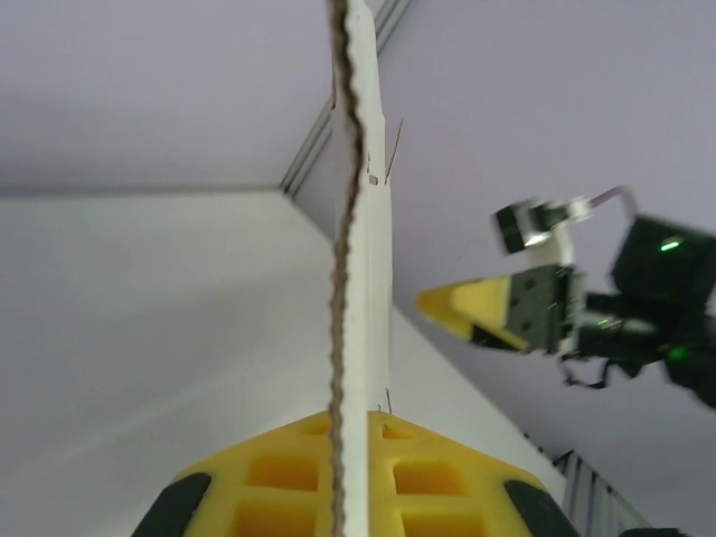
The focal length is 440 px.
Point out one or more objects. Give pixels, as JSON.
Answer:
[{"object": "sheet", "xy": [361, 224]}]

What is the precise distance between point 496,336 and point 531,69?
0.535 meters

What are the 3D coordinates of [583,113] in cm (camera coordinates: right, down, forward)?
(33.8, -22.8, 64.2)

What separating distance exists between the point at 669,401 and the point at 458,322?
1.874 ft

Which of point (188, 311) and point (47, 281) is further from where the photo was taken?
point (188, 311)

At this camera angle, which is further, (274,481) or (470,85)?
(470,85)

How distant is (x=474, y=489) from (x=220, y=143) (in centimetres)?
72.9

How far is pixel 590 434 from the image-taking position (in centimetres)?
72.3

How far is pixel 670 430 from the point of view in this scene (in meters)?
0.662

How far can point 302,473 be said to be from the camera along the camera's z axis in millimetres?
72

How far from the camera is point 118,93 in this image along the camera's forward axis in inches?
20.44

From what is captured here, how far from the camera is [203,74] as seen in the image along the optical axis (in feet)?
1.935

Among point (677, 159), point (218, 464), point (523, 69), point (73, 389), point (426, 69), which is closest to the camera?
point (218, 464)

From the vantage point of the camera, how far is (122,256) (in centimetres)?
52.7

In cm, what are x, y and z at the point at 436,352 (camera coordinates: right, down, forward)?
(14.3, 14.6, 76.2)

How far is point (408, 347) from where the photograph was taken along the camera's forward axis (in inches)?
28.47

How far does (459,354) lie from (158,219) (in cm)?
55.6

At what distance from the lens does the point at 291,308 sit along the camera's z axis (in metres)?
0.629
